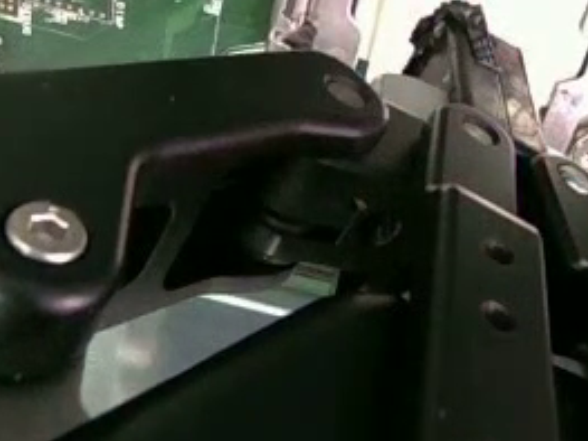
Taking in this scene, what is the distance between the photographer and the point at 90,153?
8.7cm

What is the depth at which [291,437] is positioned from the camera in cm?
7.4

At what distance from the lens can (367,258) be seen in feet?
0.364

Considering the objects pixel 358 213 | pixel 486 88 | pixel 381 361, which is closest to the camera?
pixel 381 361

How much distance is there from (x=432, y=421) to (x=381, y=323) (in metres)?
0.020

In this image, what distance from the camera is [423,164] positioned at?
0.366 ft

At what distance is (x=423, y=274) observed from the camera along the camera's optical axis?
90 mm

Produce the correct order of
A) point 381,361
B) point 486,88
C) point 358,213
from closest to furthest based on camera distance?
point 381,361, point 358,213, point 486,88

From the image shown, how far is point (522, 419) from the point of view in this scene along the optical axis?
7.4cm

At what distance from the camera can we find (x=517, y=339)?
0.083 metres

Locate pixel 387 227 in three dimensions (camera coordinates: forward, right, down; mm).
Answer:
(111, 12, 1)

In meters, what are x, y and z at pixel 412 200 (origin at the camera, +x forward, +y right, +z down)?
(0.107, 0.015, -0.003)

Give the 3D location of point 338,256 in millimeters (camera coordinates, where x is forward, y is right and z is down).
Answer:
(115, 6, 4)

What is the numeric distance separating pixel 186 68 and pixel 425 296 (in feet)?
0.135

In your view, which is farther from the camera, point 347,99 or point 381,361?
point 347,99

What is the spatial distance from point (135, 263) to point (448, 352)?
0.039 meters

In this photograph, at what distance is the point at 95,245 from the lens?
7.8 cm

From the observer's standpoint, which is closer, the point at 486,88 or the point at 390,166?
the point at 390,166

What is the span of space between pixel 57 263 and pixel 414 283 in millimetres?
35

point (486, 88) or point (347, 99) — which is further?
point (486, 88)

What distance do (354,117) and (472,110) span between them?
2.5 centimetres

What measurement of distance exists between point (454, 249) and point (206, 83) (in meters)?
0.035

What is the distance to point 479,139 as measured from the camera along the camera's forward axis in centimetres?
11.9
